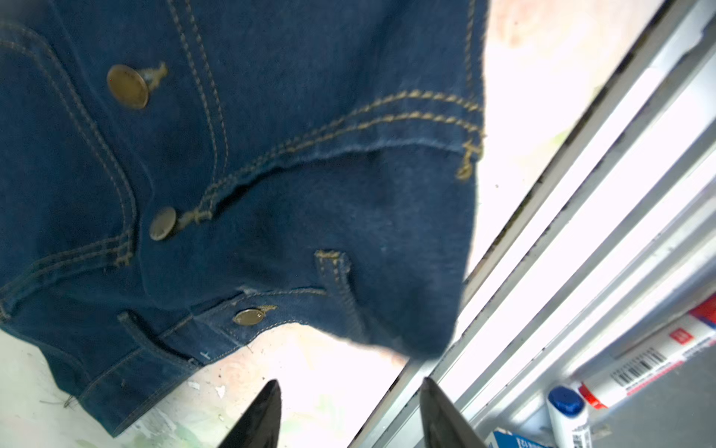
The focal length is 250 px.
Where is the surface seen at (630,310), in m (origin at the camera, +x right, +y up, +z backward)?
(0.163, -0.043, -0.147)

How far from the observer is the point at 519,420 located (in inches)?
7.44

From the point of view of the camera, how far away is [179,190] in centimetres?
13.3

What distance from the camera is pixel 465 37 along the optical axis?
96 millimetres

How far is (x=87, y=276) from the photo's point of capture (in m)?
0.152

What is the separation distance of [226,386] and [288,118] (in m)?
0.215

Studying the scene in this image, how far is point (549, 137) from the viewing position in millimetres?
119

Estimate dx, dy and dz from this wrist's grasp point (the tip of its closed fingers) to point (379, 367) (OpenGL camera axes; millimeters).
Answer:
(20, -43, -91)

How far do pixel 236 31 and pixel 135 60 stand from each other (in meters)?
0.051

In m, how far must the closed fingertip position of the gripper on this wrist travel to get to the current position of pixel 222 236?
0.090

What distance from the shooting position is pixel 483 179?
0.423ft

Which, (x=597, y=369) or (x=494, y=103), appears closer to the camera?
(x=494, y=103)

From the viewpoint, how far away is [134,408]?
0.203m

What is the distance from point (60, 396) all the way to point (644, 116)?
19.18 inches

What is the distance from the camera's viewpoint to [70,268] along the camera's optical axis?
0.493 feet

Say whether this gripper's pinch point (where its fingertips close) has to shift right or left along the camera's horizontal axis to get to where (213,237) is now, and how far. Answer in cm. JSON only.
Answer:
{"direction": "left", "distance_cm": 7.3}

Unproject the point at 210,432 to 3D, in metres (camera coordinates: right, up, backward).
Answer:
(-0.141, -0.185, -0.246)

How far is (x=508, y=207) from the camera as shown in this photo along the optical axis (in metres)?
0.133

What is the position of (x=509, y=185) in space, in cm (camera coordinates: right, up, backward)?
(8.1, 2.2, -12.9)

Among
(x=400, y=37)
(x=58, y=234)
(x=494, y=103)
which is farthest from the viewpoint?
(x=58, y=234)

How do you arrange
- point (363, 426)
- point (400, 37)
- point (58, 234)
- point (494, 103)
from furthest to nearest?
point (363, 426)
point (58, 234)
point (494, 103)
point (400, 37)

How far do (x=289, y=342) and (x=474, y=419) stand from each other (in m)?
0.154

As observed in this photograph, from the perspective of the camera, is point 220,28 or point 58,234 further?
point 58,234

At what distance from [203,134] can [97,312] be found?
14.4cm

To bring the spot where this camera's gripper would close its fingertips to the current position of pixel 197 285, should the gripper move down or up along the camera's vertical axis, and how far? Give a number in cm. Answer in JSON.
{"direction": "up", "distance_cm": 2.3}

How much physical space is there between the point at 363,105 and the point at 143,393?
0.845 ft
